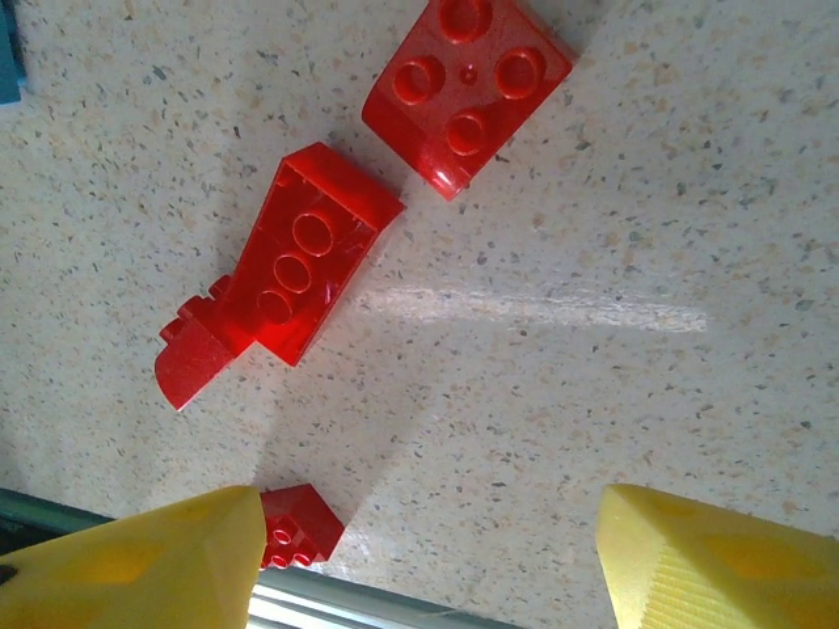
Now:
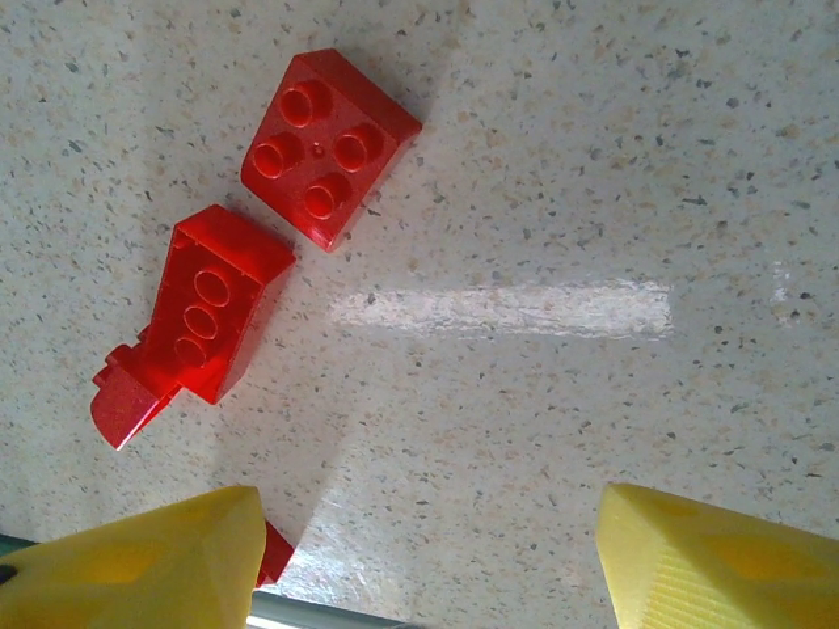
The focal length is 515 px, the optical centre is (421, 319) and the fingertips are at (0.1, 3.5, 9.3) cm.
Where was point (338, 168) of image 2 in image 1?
[493, 96]
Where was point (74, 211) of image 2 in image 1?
[148, 148]
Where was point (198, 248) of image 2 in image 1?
[305, 186]
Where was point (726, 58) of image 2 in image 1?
out of view
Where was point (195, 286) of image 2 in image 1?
[294, 231]
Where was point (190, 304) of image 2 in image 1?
[284, 252]
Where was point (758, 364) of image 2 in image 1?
out of view
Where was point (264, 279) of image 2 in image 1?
[378, 226]
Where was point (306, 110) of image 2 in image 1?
[470, 22]
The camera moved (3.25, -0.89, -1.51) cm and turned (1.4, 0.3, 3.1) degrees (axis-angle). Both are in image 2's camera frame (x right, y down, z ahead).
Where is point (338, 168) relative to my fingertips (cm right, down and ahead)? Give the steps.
Match in image 1: (493, 96)
Lens distortion: small
With the camera's turn undone = (493, 96) rotated by (-1.4, -0.3, -3.1) degrees = (478, 107)
Shift in x = 478 - 338 = 140 px
Pixels from centre = 478 - 421 = 57 px
Depth = (focal length * move right - pixels from centre * move ahead) / shift = (515 * 3.25 - 57 * (-1.51)) / 140 = (1673.75 - (-86.07)) / 140 = 1759.82 / 140 = 12.6 cm
Right of the camera = (x - centre x) * depth / focal length = (338 - 421) * 12.6 / 515 = -2.0 cm
Down from the camera = (y - centre y) * depth / focal length = (168 - 319) * 12.6 / 515 = -3.7 cm
From the fingertips = (right, down, depth) - fingertips = (-2.0, -3.7, 12.6) - (0.1, 3.5, 9.3) = (-2.1, -7.2, 3.3) cm
Is that point where the fingertips would close? no
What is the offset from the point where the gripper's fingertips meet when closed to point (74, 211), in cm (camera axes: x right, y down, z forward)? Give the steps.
Match in image 1: (148, 148)
Lens distortion: small
With the camera's turn undone = (148, 148) rotated by (-1.4, -0.3, -3.1) degrees = (138, 176)
Shift in x = 138 - 74 = 64 px
Pixels from centre = 138 - 421 = -283 px
Depth = (focal length * move right - pixels from centre * move ahead) / shift = (515 * 3.25 - (-283) * (-1.51)) / 64 = (1673.75 - 427.33) / 64 = 1246.42 / 64 = 19.5 cm
Right of the camera ≈ -13.4 cm
Down from the camera ≈ -4.1 cm
From the fingertips = (right, down, depth) - fingertips = (-13.4, -4.1, 19.5) - (0.1, 3.5, 9.3) = (-13.5, -7.6, 10.2) cm
Is that point where the fingertips would close? no
